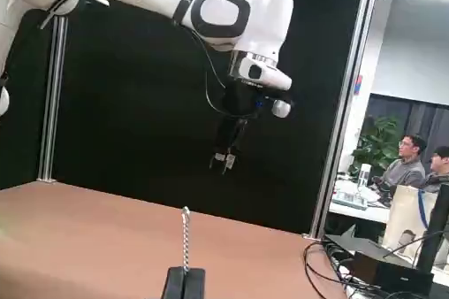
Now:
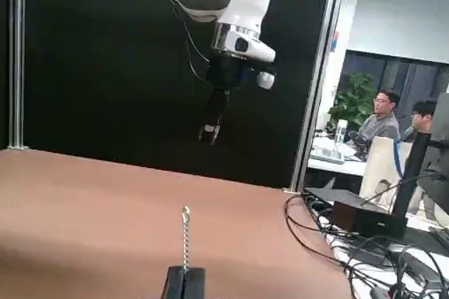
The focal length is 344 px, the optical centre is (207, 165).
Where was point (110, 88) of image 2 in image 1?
[136, 128]
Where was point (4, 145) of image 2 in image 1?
[34, 177]
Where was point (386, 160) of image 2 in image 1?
[411, 210]
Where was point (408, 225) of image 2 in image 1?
[435, 280]
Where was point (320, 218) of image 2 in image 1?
[340, 267]
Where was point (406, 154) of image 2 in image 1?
[431, 205]
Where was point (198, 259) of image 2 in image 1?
out of view
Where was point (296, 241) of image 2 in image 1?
[314, 292]
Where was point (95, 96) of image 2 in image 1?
[122, 135]
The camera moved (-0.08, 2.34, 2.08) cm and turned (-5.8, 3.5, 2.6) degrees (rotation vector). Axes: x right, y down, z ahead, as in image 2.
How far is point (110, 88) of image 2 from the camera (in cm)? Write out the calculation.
In image 1: (136, 128)
Lens distortion: small
Without the rotation = (136, 128) rotated by (5.8, -3.5, -2.6) degrees = (110, 95)
Shift in y = 95 - 88 = 7 px, too small to triangulate
Depth ≈ 136.3 cm
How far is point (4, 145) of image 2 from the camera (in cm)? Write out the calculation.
In image 1: (34, 177)
Lens distortion: small
Without the rotation = (34, 177) rotated by (5.8, -3.5, -2.6) degrees = (7, 151)
Shift in y = 151 - 145 = 6 px, too small to triangulate
Depth ≈ 140.0 cm
